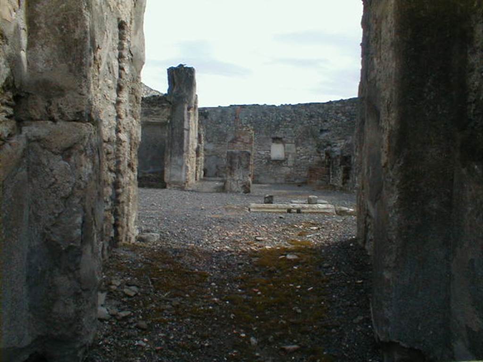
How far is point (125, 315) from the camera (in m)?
3.10
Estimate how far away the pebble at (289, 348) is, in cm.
286.9
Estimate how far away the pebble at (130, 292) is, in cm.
339.4
